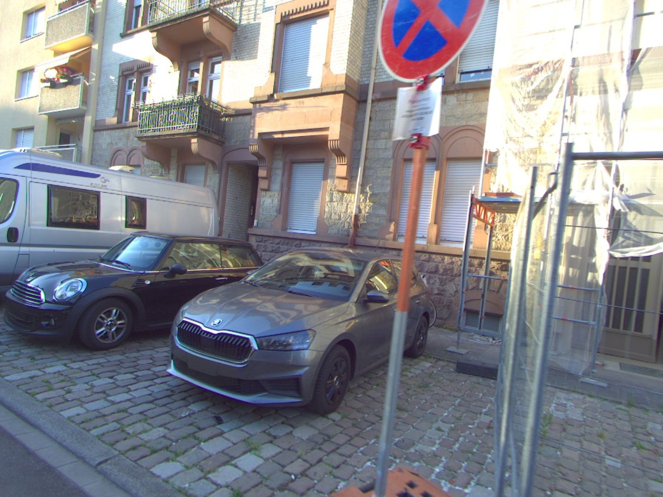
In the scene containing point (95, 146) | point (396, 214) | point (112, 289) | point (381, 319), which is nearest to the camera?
point (381, 319)

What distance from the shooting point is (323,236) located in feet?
33.2

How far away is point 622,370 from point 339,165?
22.5 feet

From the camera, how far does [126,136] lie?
1539cm

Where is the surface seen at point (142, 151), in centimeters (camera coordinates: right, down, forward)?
(-597, -294, 1327)

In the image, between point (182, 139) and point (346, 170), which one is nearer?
point (346, 170)

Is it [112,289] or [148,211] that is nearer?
[112,289]

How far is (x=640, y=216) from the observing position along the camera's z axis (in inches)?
235

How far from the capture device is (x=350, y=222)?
985 cm

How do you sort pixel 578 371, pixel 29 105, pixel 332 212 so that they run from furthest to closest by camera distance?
pixel 29 105
pixel 332 212
pixel 578 371

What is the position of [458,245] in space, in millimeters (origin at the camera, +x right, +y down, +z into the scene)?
(2717, -56, 8628)

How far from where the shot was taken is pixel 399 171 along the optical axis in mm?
9281

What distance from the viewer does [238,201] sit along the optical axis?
12947 mm

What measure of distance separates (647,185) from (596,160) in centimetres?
684

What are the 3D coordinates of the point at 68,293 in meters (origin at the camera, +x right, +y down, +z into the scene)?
(-3.04, 0.50, 4.83)

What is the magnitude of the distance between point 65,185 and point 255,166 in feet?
22.5

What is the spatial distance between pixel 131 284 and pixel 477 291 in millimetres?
6112

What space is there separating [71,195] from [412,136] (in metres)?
7.12

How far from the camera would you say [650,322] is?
23.2 ft

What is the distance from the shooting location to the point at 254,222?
1343 centimetres

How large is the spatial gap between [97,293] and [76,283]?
329 mm

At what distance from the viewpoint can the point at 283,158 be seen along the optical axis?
1116cm
